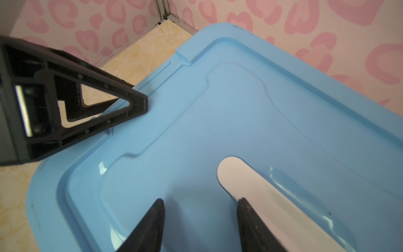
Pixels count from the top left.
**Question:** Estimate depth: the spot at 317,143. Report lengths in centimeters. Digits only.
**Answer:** 10.7

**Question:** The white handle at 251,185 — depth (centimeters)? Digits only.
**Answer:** 9.8

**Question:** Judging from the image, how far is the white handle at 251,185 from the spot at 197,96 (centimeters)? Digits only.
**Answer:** 8.1

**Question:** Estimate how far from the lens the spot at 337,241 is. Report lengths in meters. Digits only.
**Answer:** 0.084

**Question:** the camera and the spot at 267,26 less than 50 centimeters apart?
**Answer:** Yes.

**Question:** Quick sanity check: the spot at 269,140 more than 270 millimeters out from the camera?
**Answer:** No.

